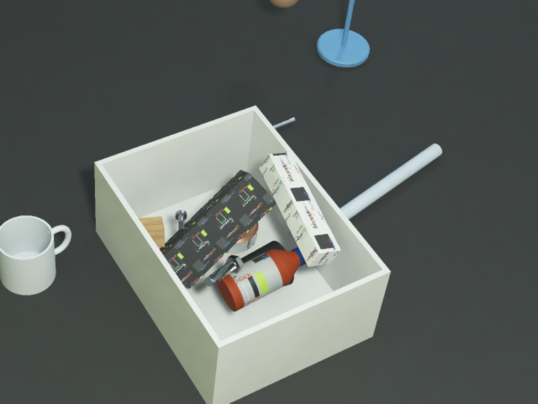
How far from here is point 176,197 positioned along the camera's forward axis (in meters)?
2.051

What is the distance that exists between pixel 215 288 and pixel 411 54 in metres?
0.729

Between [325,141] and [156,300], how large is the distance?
527mm

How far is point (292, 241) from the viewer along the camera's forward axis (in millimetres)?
2034

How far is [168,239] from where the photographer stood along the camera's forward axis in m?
2.010

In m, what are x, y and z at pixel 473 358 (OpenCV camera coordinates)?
(0.330, 0.253, 1.909)

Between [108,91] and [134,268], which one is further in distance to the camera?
[108,91]

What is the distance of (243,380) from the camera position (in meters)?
1.782

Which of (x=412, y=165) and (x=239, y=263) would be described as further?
(x=412, y=165)

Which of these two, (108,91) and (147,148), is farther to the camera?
(108,91)

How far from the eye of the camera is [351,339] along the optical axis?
6.188 feet

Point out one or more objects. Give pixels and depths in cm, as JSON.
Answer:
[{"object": "block", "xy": [155, 229], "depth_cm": 189.8}]

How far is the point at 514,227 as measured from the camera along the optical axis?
2.107 meters

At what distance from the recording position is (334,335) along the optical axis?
1.841 meters

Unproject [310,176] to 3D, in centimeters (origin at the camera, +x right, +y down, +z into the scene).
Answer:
(6.7, -4.1, 190.9)

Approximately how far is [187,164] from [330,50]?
0.501 metres

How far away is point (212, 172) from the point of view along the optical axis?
2058 mm

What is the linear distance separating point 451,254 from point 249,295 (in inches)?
16.36
